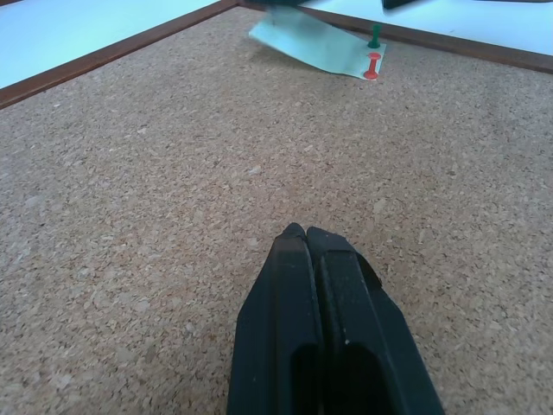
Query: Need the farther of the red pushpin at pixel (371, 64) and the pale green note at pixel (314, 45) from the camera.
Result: the pale green note
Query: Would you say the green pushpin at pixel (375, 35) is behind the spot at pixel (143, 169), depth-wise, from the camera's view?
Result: yep
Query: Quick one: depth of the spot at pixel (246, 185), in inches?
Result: 5.1 inches
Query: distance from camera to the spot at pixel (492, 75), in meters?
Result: 0.183 meters
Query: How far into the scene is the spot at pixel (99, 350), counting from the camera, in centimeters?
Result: 8.9 centimeters
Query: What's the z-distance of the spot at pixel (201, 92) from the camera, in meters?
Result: 0.180 meters
